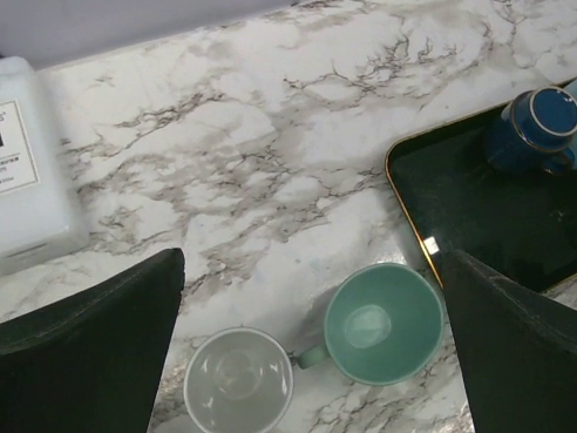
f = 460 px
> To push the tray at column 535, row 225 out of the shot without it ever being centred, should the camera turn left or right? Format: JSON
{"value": "left"}
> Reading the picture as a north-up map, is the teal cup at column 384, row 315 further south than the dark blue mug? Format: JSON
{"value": "yes"}
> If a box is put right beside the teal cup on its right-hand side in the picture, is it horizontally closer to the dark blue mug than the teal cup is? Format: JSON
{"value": "yes"}
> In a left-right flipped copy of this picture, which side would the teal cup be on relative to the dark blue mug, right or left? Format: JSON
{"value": "right"}
